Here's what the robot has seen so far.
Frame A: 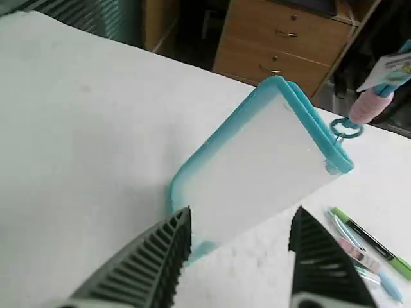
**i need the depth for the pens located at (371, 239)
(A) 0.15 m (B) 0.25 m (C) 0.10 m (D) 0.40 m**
(D)

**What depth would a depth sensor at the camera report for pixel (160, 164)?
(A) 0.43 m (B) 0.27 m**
(A)

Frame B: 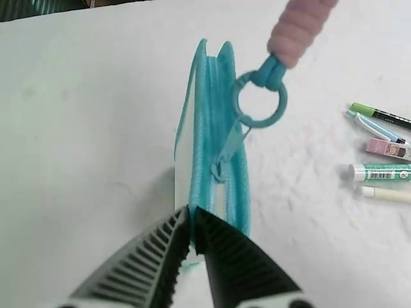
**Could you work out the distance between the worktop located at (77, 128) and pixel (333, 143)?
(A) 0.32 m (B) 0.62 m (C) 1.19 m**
(A)

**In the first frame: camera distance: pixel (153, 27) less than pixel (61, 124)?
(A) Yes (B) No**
(B)

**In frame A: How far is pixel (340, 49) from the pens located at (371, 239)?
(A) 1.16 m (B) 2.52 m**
(A)

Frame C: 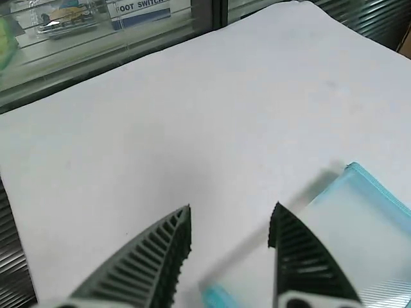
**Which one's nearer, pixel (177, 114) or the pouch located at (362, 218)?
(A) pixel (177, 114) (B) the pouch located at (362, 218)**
(B)

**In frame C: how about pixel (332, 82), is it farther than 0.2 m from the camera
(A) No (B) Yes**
(B)

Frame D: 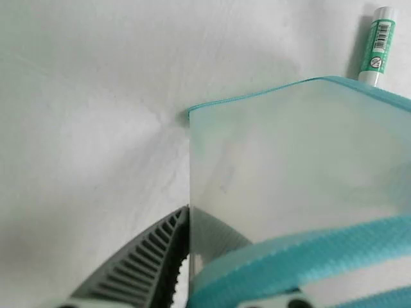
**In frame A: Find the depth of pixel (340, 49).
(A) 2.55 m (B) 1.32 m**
(B)

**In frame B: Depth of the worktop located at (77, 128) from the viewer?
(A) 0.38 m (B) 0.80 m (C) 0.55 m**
(A)

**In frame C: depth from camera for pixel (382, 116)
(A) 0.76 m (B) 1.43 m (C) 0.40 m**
(C)

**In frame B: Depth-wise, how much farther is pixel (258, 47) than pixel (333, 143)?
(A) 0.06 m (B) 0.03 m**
(A)

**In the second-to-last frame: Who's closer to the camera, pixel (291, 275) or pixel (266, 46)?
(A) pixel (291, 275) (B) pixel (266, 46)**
(A)

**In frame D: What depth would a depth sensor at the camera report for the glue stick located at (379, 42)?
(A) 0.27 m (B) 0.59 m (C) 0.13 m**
(A)

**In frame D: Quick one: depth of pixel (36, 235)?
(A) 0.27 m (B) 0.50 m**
(A)

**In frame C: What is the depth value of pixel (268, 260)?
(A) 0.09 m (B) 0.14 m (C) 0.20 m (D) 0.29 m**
(D)

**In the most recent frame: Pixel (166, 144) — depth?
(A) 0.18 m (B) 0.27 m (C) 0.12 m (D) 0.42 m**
(B)

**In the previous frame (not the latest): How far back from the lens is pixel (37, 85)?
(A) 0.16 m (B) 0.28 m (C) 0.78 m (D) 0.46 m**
(D)

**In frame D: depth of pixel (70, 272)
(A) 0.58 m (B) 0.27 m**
(B)

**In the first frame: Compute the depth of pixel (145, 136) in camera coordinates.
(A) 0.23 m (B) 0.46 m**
(B)

